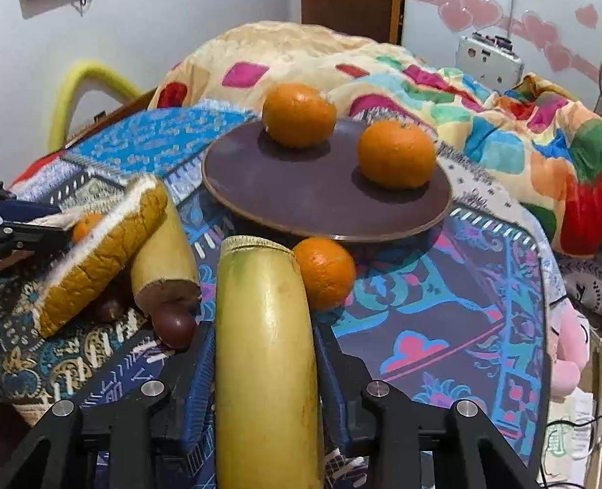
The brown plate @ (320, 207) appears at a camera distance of 21.0 centimetres.
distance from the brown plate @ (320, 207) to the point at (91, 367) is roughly 17.3 centimetres
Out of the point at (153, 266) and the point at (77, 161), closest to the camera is the point at (153, 266).
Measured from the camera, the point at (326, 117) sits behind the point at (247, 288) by 13.1 centimetres.
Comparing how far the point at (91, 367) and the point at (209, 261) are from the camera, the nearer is the point at (91, 367).
